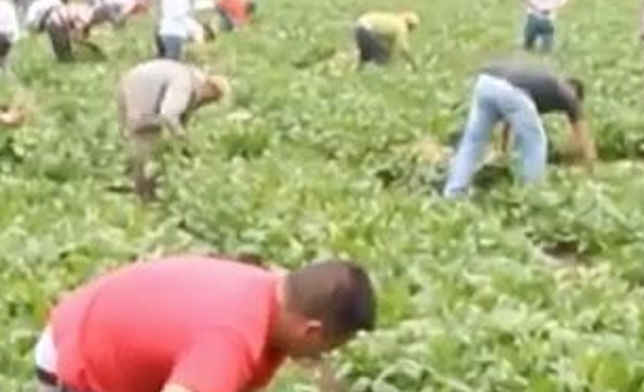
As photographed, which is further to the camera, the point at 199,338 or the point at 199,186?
the point at 199,186

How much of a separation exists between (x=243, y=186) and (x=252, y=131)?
3601 millimetres

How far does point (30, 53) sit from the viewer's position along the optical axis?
27.5 meters

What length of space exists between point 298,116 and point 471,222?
6.62 m

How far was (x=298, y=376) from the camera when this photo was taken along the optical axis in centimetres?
938

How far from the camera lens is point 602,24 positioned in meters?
33.5

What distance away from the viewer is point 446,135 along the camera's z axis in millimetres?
18236

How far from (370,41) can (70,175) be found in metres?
9.13

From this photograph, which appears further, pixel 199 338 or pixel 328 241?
pixel 328 241

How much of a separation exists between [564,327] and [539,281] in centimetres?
133

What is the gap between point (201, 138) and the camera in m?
17.7

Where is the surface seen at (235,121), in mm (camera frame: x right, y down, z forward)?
(-724, -628, 18670)

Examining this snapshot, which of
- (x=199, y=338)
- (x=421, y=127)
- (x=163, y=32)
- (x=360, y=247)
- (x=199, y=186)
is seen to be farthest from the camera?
(x=163, y=32)

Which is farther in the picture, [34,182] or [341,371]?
[34,182]

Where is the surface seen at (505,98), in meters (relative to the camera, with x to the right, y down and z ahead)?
(1.18, -0.63, 14.47)

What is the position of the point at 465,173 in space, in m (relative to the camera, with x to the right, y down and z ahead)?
(0.94, -0.14, 14.66)

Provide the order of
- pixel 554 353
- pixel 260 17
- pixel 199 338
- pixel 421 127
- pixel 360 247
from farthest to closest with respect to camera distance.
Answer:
pixel 260 17
pixel 421 127
pixel 360 247
pixel 554 353
pixel 199 338

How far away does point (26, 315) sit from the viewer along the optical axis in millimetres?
10148

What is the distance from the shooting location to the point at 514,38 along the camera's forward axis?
31.0m

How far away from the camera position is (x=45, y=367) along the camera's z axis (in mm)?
5881

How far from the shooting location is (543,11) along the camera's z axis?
25975mm

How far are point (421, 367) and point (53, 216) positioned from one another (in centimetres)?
537

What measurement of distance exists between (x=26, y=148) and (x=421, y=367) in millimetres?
8976
